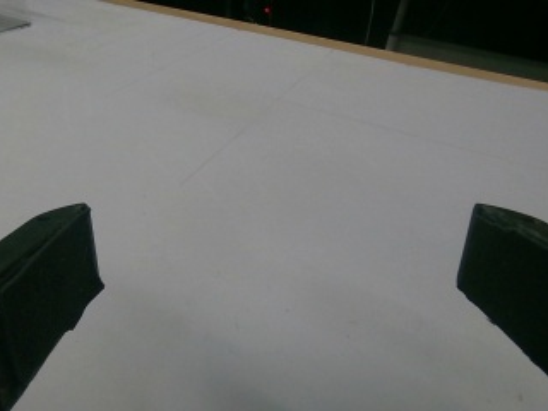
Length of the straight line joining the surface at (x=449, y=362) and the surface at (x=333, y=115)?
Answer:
19.7 centimetres
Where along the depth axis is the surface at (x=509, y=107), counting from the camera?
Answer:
33.5 centimetres
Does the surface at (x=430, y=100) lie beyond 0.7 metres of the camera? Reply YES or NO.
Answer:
NO
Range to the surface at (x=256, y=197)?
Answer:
21.0 centimetres
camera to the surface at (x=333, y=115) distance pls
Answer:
29.4 centimetres
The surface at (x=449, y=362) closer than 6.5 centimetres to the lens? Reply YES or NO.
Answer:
NO
